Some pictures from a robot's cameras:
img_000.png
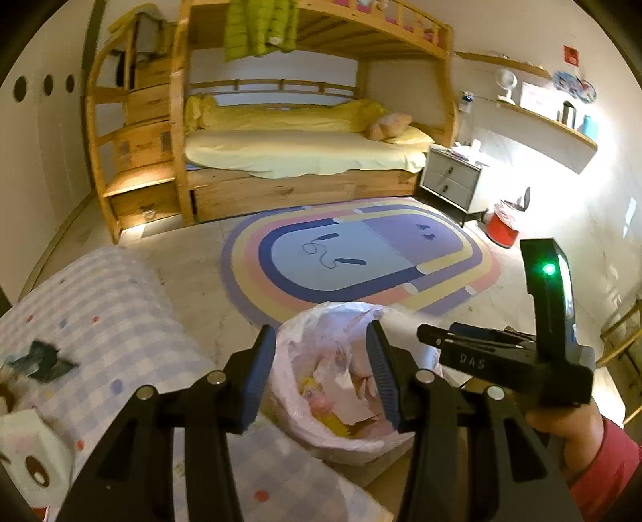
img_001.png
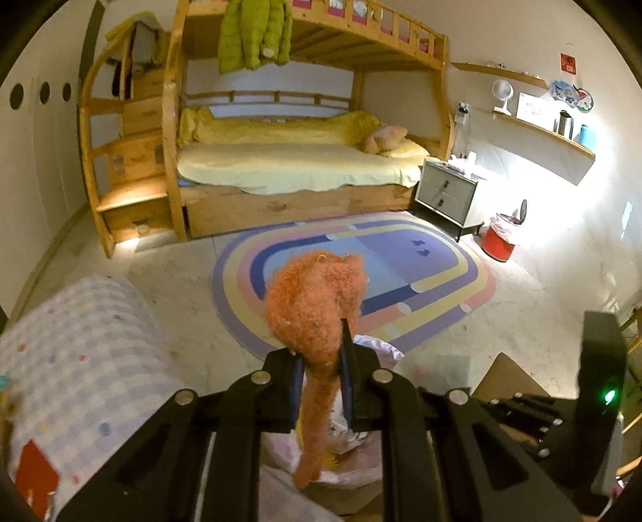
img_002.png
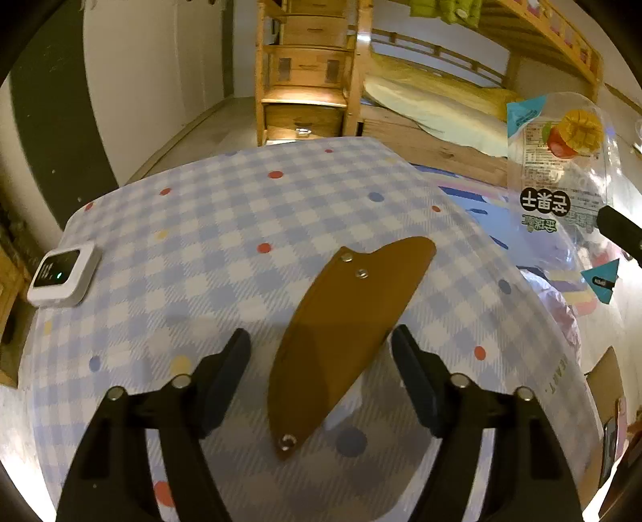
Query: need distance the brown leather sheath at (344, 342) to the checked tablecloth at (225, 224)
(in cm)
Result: Approximately 12.5 centimetres
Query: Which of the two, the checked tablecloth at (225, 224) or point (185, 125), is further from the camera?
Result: Point (185, 125)
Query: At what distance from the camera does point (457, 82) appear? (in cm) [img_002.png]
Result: Approximately 161.6 centimetres
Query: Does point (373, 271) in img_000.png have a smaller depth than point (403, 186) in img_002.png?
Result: No
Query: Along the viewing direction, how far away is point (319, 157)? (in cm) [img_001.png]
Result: Approximately 137.1 centimetres
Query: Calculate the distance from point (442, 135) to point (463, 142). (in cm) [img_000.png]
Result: Approximately 18.6 centimetres
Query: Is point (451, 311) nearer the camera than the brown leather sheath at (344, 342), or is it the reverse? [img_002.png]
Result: The brown leather sheath at (344, 342)
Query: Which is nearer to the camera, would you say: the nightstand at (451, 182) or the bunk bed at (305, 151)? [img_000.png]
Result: The bunk bed
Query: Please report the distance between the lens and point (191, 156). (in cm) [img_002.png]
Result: Approximately 112.3 centimetres
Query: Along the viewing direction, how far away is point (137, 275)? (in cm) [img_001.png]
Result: Approximately 88.9 centimetres
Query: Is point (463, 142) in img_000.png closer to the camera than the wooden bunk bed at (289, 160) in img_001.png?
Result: No
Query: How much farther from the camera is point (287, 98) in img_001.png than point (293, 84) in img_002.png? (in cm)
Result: 97.0 centimetres
